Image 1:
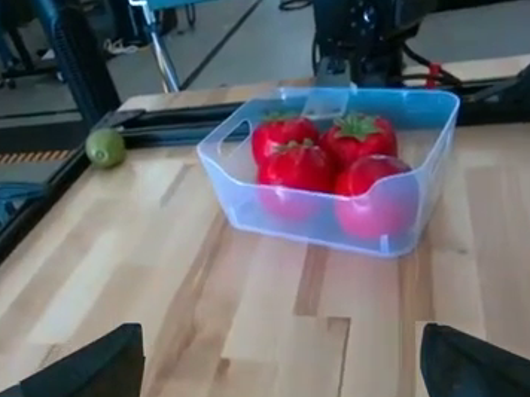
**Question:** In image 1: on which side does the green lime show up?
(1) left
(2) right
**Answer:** (1) left

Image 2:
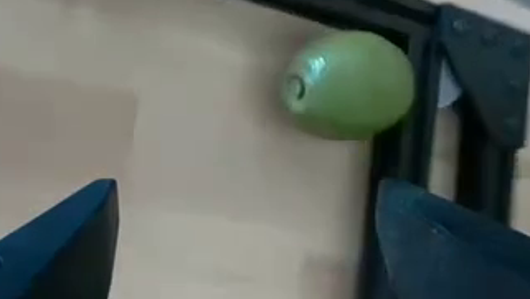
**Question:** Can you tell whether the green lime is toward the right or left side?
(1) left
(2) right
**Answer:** (2) right

